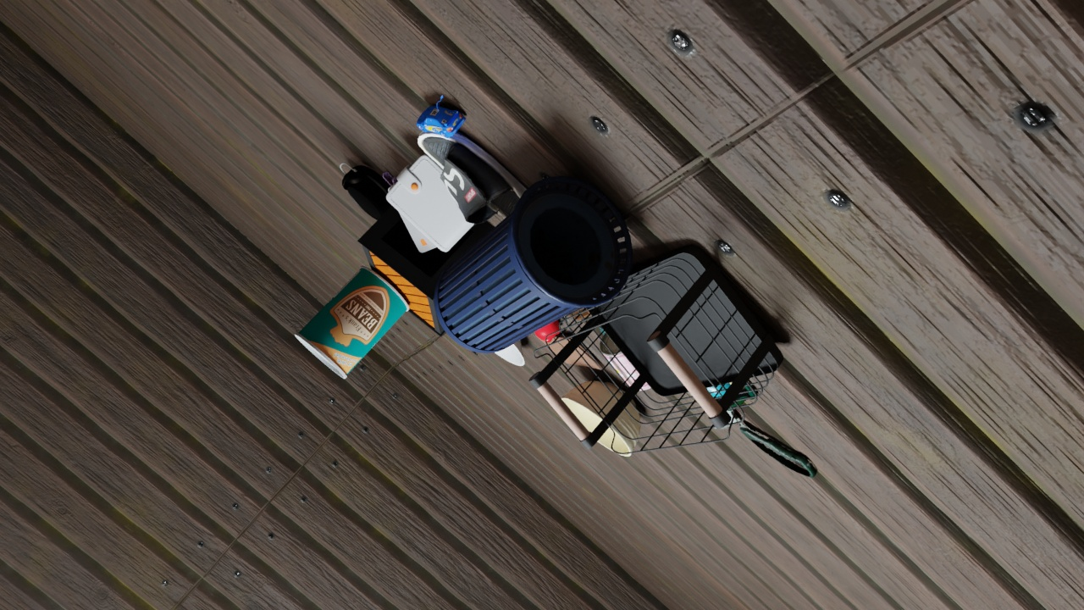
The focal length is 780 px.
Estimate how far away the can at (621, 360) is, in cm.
103.2
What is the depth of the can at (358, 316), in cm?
118.8
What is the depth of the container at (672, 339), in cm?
83.5
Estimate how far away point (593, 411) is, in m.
1.28
